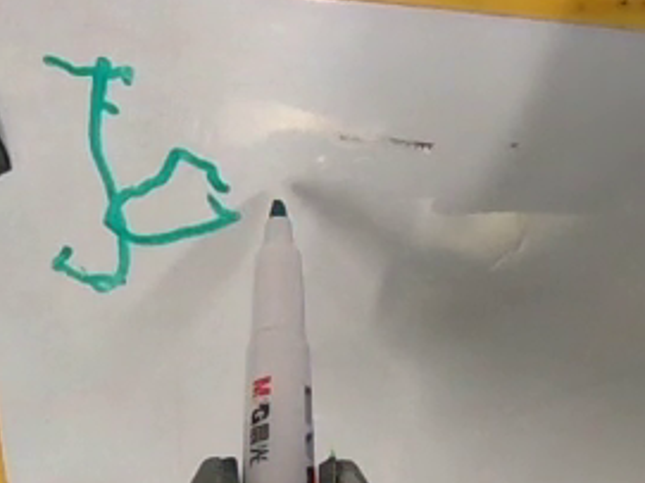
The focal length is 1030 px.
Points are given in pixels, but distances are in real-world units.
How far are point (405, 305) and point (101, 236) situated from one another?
0.204ft

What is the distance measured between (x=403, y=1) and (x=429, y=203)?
3.5cm

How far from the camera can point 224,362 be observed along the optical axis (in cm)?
21.0

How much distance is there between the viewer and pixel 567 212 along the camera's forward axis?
180 millimetres

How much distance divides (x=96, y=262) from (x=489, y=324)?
0.079 metres

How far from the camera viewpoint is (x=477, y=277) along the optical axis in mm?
189

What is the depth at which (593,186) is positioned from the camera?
17.7cm

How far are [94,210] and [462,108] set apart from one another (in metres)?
0.075

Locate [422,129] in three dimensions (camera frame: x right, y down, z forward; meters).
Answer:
(0.017, -0.019, 0.180)

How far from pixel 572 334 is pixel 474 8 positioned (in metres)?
0.061

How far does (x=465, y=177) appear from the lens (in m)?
0.182

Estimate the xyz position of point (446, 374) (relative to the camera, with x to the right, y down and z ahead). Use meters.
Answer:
(0.024, 0.026, 0.199)

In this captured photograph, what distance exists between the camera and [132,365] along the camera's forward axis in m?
0.216

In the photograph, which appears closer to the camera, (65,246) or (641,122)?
(641,122)

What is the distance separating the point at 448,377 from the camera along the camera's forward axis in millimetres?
199

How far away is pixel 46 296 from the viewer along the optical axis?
21.4 centimetres

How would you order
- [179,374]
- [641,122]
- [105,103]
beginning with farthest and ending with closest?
[179,374]
[105,103]
[641,122]

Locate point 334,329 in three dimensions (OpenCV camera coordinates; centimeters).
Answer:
(0.2, 1.8, 20.0)

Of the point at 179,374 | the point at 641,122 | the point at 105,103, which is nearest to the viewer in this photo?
the point at 641,122

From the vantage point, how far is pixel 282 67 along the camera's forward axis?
7.15 inches

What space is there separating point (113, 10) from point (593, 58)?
3.24 inches

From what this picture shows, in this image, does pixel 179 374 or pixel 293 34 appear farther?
pixel 179 374
